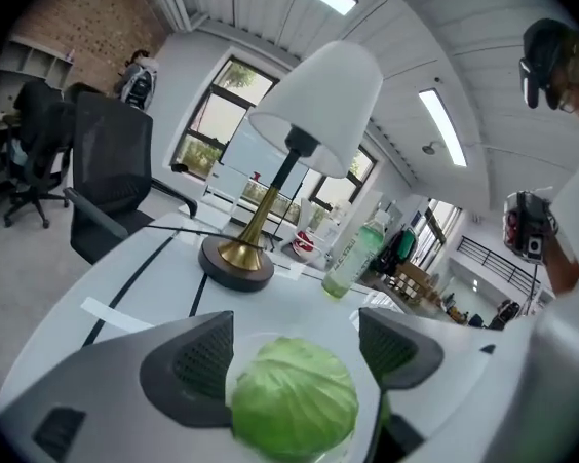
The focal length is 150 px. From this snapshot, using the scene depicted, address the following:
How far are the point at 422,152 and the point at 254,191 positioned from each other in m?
3.144

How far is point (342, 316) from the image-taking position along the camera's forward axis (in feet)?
0.899

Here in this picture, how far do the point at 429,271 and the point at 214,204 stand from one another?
733.4cm

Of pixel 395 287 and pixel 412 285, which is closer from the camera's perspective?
pixel 412 285

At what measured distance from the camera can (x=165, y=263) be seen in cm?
17.5

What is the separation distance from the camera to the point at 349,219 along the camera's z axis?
3148 millimetres

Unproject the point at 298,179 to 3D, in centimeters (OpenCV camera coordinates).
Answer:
(12.8, -78.1, 224.3)

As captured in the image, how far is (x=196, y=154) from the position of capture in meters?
2.310

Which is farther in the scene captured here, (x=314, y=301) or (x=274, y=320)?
(x=314, y=301)

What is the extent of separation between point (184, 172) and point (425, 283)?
200.88 inches

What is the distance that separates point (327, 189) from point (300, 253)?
6.817 ft

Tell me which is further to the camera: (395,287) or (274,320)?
(395,287)

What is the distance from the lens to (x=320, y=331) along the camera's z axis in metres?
0.211

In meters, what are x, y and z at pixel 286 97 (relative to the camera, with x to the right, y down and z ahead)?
(-0.004, -0.146, 0.138)

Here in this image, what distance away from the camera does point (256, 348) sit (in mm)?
140

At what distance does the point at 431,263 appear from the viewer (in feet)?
15.756

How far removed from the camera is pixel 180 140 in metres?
2.021

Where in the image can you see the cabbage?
(294, 395)
